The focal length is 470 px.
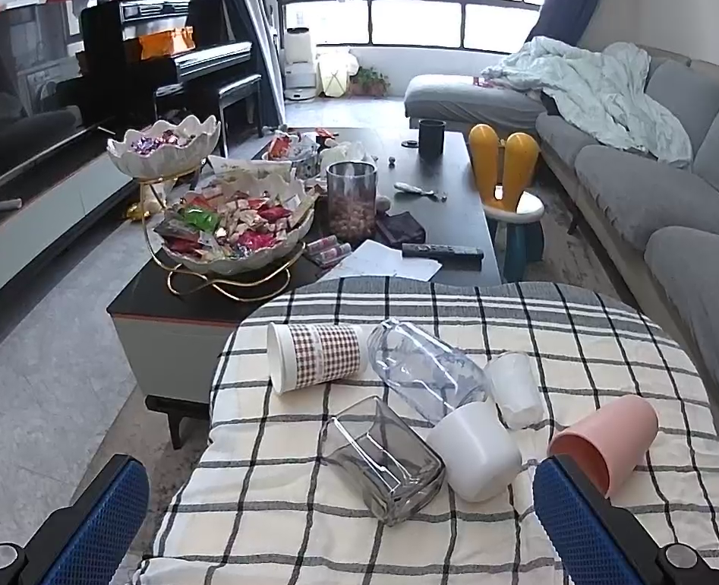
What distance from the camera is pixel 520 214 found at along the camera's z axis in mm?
1429

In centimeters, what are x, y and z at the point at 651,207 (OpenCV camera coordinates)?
(84.9, -26.3, 115.6)

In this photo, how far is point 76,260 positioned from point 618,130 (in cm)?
241.9

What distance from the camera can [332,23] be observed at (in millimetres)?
4157

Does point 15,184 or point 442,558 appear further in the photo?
point 15,184

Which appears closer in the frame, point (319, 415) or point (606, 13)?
point (319, 415)

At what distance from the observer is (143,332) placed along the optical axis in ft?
2.47

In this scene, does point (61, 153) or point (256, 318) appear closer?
point (256, 318)

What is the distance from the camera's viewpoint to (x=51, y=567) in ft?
0.19

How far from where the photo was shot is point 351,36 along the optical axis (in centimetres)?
423.7

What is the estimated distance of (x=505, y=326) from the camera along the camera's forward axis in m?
0.56

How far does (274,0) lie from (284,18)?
30.6 cm

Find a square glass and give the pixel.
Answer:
[383, 460]

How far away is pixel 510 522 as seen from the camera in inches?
13.42

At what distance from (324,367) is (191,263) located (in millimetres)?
356

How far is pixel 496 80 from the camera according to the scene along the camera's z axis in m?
2.57

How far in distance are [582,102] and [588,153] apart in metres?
0.57

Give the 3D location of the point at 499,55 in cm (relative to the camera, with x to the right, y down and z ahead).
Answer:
(141.6, -241.0, 413.7)
